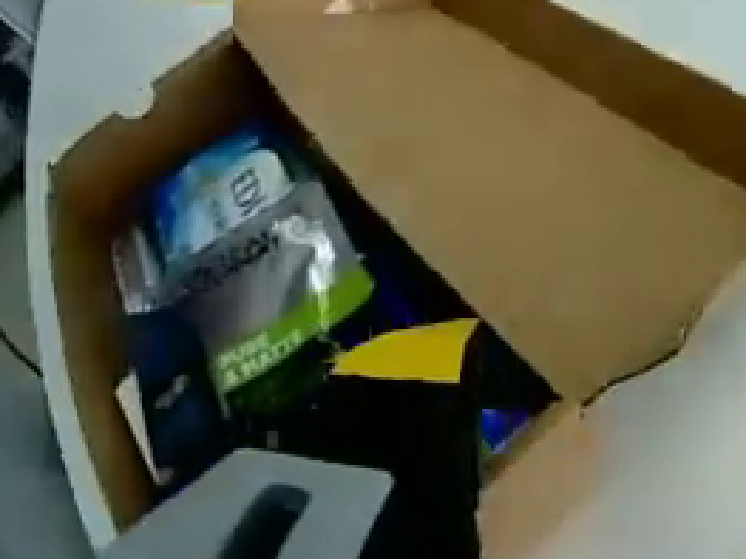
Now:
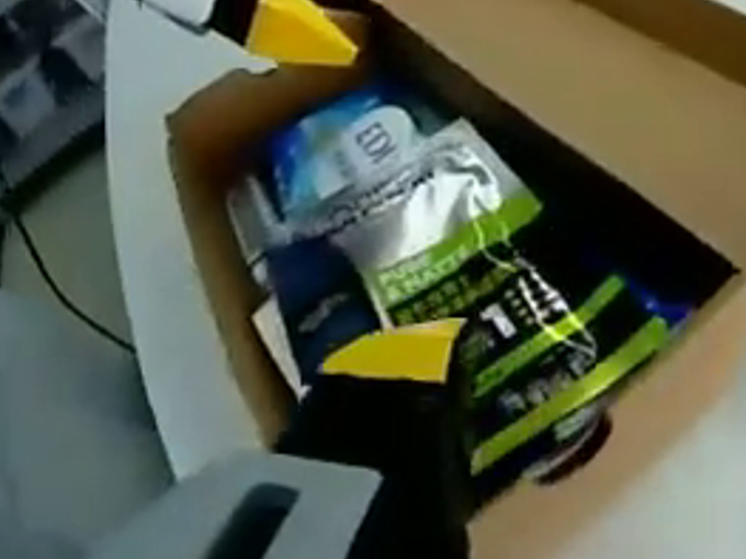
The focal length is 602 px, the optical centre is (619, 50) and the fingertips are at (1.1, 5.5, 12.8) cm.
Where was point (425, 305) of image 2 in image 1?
[260, 393]
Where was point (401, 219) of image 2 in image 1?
[245, 293]
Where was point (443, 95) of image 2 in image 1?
[309, 145]
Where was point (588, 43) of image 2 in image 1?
[471, 75]
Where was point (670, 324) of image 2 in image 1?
[494, 442]
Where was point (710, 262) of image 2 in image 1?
[535, 380]
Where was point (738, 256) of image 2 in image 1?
[561, 382]
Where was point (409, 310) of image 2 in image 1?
[243, 398]
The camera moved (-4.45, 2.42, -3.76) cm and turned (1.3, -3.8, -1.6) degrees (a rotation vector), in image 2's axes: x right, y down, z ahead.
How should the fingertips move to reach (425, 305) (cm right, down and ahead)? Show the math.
In image 1: (260, 393)
Lens distortion: too large to triangulate
Estimated depth ~ 19.4 cm
Right of the camera ~ -6.9 cm
Down from the camera ~ 9.1 cm
From the fingertips = (right, down, depth) - fingertips = (-6.9, 9.1, 19.4) - (1.1, 5.5, 12.8) = (-8.0, 3.6, 6.6) cm
Between the fingers? no
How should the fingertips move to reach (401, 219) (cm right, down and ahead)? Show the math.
In image 1: (245, 293)
Lens distortion: too large to triangulate
Estimated depth ~ 22.9 cm
Right of the camera ~ -9.0 cm
Down from the camera ~ 7.0 cm
From the fingertips = (right, down, depth) - fingertips = (-9.0, 7.0, 22.9) - (1.1, 5.5, 12.8) = (-10.1, 1.5, 10.1) cm
Between the fingers? no
